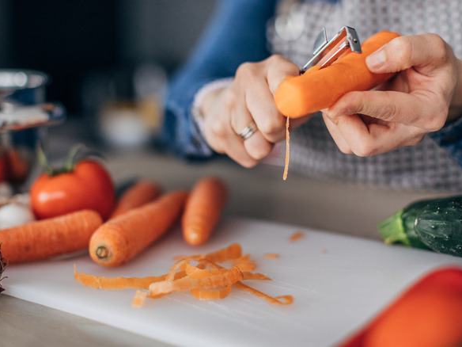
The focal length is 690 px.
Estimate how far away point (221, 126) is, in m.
0.664
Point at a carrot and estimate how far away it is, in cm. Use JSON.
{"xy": [330, 81], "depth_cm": 51.7}
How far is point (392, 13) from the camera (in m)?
0.874
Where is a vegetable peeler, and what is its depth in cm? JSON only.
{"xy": [332, 47], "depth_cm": 56.5}
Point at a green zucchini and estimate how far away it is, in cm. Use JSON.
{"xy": [459, 224], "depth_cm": 60.4}
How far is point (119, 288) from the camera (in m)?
0.584
